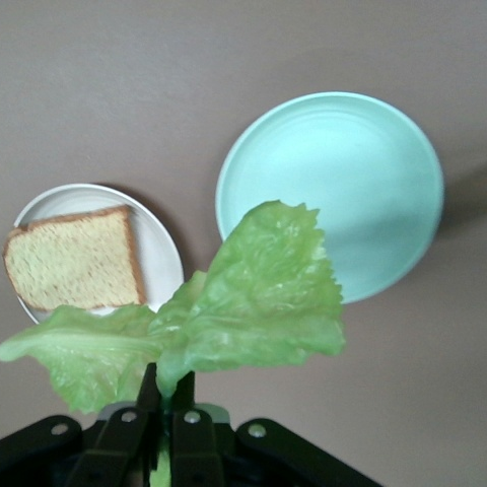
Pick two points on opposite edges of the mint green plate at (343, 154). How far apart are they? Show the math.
True size ≈ 19.6 cm
Opposite edges: (241, 136), (432, 238)
Apparent size = √((432 − 241)² + (238 − 136)²) = 217 px
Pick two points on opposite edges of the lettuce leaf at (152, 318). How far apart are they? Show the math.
True size ≈ 14.3 cm
Opposite edges: (6, 360), (331, 269)
Apparent size = √((331 − 6)² + (360 − 269)²) = 337 px
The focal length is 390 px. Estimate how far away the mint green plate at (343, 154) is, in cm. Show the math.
Distance = focal length × true size ÷ apparent size = 390 × 19.6 ÷ 217 = 35.2 cm
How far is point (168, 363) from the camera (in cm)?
14.3
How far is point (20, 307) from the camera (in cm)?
48.2
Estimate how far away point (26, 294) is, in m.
0.431
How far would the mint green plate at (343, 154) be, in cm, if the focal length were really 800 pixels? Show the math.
Distance = focal length × true size ÷ apparent size = 800 × 19.6 ÷ 217 = 72.3 cm
